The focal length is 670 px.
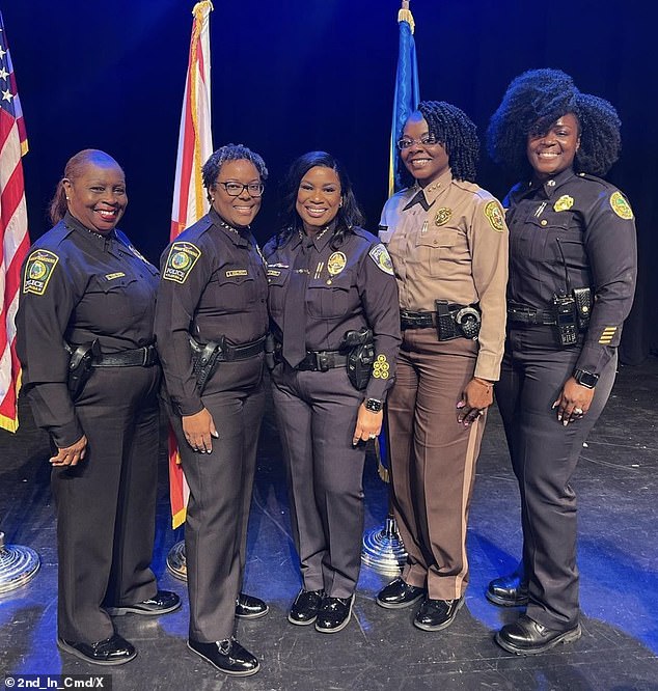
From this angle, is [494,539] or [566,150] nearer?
[566,150]

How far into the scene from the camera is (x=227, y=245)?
2.05 m

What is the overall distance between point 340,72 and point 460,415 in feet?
15.0

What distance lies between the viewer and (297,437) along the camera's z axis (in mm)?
2246

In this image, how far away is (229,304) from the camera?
6.64ft

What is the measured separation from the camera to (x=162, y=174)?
19.6 ft

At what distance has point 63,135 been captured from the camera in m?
5.79

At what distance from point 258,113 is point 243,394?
176 inches

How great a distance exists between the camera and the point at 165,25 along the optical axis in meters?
5.57

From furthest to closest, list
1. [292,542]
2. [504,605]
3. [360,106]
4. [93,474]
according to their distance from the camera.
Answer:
[360,106] > [292,542] > [504,605] > [93,474]

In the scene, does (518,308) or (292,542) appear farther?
(292,542)

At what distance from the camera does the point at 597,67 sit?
6.16 meters

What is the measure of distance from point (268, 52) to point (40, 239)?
14.4 ft

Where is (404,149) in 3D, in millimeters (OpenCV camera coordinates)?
(262, -682, 2320)

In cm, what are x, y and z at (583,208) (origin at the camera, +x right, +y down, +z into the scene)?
(80, -43, 209)

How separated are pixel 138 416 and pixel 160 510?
48.9 inches

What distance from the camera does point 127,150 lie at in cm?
586

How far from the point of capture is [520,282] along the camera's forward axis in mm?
2221

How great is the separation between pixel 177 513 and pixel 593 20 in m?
5.77

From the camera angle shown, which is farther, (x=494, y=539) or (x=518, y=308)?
(x=494, y=539)

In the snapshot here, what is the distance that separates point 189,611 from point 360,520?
677 millimetres

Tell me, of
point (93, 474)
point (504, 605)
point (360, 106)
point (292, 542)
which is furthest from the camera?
point (360, 106)

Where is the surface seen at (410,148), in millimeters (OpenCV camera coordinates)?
(280, -676, 2285)
